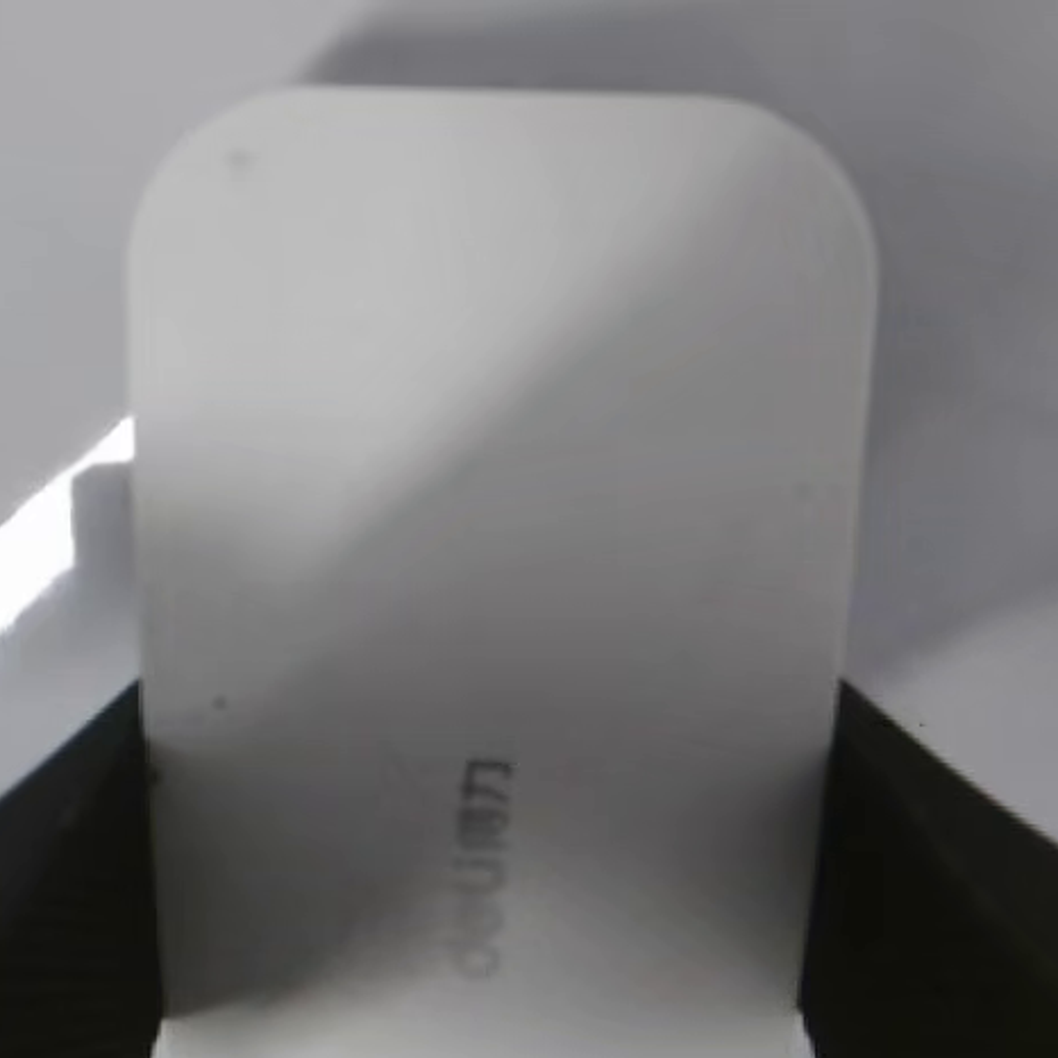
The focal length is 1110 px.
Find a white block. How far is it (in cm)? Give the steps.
Pixel: (496, 571)
Endpoints: (141, 589), (850, 589)
Size in the image = 850 - 141 = 709 px
Real size ~ 6.1 cm
Distance = focal length * real size / size in the image = 1110 * 6.1 / 709 = 9.6 cm
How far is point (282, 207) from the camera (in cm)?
9.0
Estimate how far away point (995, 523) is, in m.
0.16
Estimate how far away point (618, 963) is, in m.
0.10
